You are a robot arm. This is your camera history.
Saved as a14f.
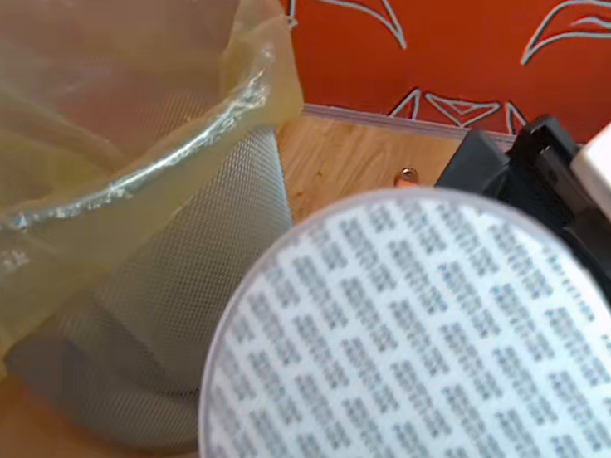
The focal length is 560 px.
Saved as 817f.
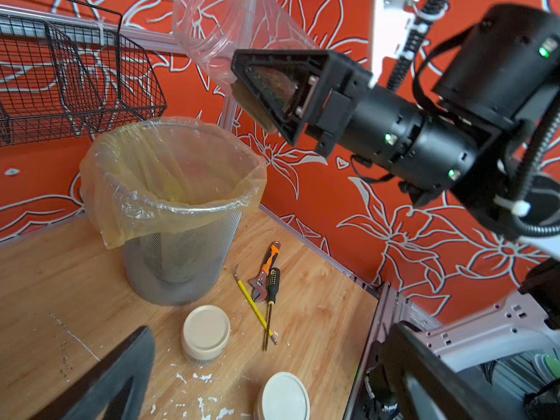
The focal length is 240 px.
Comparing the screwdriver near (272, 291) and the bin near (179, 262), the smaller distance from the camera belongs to the bin.
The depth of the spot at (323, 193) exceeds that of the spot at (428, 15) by 602 millimeters.
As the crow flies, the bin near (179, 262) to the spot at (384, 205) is 569 millimeters.
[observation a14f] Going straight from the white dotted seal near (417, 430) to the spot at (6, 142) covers 454 millimeters.
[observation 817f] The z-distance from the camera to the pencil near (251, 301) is 561 millimeters.
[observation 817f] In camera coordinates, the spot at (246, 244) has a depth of 693 millimeters.
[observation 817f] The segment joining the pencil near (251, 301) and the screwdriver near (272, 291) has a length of 59 millimeters.
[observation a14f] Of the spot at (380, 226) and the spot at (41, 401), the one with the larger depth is the spot at (41, 401).
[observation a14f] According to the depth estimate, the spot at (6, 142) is 492 millimeters from the camera.
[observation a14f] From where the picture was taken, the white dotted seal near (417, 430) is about 113 millimeters away.
